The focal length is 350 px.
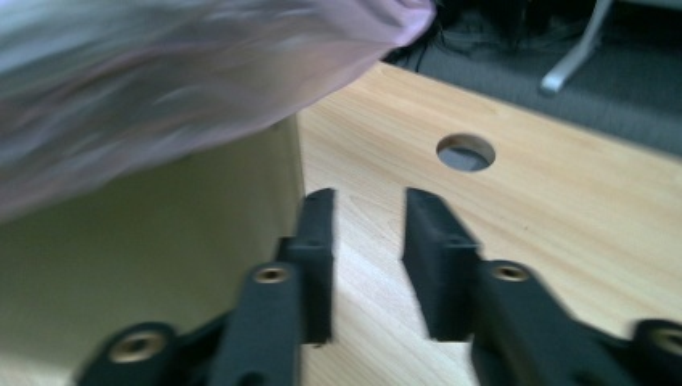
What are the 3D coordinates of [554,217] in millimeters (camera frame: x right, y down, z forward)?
(155, 18, 252)

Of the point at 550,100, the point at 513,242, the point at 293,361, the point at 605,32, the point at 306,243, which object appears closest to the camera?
the point at 293,361

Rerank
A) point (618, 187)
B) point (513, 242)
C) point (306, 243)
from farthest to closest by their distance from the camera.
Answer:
1. point (618, 187)
2. point (513, 242)
3. point (306, 243)

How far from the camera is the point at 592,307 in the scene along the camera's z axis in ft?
0.682

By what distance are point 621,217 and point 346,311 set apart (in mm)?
206

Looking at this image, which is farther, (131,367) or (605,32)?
(605,32)

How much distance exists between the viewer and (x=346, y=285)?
0.231 m

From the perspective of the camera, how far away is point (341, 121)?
346 millimetres

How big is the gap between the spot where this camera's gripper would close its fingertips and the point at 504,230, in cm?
17.4

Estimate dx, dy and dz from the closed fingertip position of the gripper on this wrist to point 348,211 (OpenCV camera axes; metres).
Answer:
(-0.003, 0.008, 0.159)

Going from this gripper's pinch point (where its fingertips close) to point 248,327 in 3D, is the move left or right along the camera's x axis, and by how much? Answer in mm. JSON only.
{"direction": "left", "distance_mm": 23}

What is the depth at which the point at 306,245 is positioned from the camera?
7.3 cm

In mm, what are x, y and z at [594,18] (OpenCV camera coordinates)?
(1041, -715, 1422)

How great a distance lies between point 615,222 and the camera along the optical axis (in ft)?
0.803

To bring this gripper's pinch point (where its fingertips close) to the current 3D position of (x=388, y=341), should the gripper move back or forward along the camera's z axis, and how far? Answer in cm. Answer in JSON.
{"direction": "forward", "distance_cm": 9.3}

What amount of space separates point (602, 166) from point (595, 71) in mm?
1539

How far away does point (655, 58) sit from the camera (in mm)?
1472

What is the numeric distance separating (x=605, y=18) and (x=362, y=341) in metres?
1.861

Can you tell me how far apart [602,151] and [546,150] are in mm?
44

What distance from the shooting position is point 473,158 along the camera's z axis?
1.005 ft

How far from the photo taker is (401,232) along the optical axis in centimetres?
25.5

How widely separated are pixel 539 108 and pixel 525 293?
4.955 feet

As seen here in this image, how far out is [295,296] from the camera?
6.1 centimetres

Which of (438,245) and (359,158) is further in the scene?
(359,158)

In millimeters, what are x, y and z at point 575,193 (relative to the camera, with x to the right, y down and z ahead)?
(179, 1, 264)

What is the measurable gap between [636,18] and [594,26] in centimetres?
24.6

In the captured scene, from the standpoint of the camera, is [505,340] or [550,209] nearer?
[505,340]
